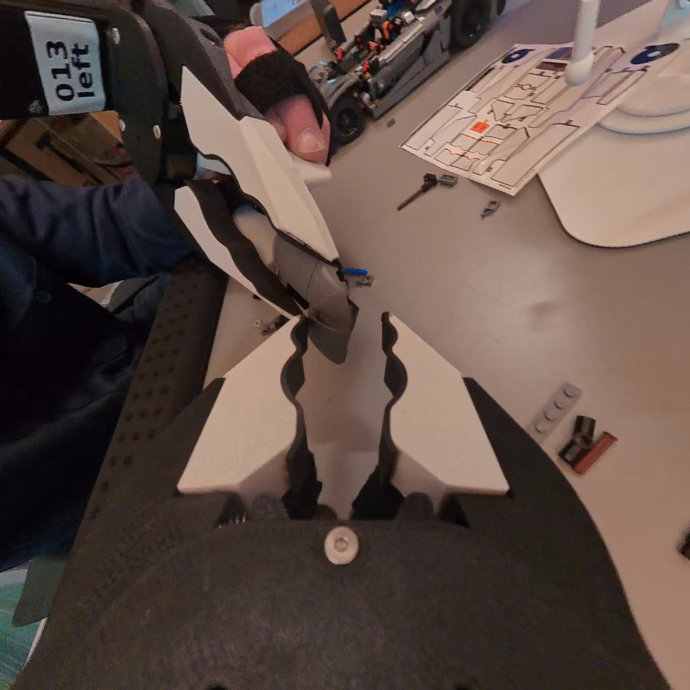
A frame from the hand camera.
- hey which is further back, point x=275, y=367 or point x=581, y=336
- That's point x=581, y=336.
- hey which is further back, point x=682, y=408 or point x=42, y=331
- That's point x=42, y=331.
- hey which is further back, point x=144, y=229 or point x=266, y=418
- That's point x=144, y=229.
- How far does the camera sit from point x=14, y=424?
- Maybe 12.0 inches.
- Distance from point x=144, y=229 to point x=275, y=367?
- Close to 14.9 inches.
